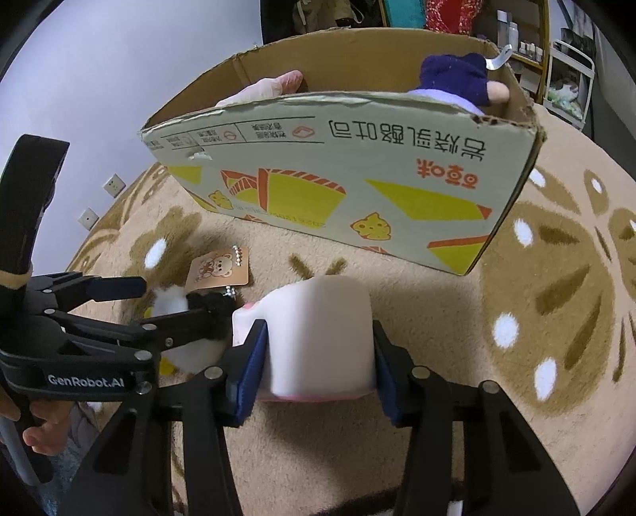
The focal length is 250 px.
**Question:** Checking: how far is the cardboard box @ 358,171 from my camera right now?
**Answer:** ~9.8 centimeters.

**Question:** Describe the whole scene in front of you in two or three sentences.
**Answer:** A black gripper is reaching toward a soft, pale pink and white object on a beige cloth with a brown floral pattern. Behind it is an open cardboard box with yellow and red printed designs, holding a few soft items. A white wall with outlets is on the left, and shelves and a white cart stand in the background on the right.

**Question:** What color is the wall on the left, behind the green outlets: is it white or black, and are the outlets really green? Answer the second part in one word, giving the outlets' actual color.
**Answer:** White

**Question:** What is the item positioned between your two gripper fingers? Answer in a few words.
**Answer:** A pale pink and white soft object

